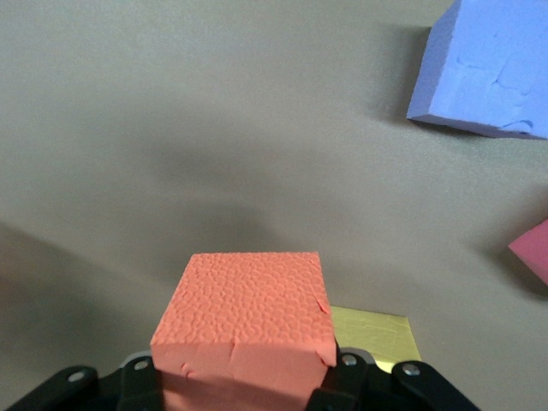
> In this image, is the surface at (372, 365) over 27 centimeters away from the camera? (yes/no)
no
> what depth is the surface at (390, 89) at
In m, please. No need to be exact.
approximately 0.22 meters
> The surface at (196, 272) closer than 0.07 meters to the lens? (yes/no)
no
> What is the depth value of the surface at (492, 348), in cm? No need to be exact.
approximately 25 centimeters
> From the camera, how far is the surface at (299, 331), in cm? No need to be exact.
approximately 10 centimeters
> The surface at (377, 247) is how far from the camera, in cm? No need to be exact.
approximately 25 centimeters
